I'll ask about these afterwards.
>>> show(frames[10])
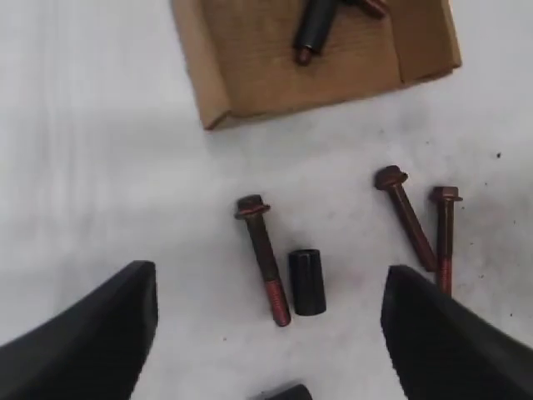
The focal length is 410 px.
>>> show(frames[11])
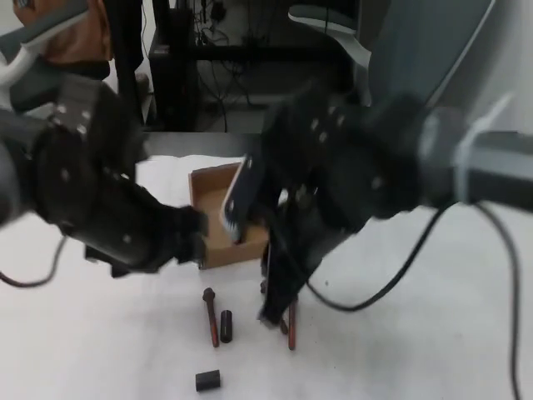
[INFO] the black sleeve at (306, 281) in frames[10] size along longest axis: 35 millimeters
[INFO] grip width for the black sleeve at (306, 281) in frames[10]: 17 millimeters
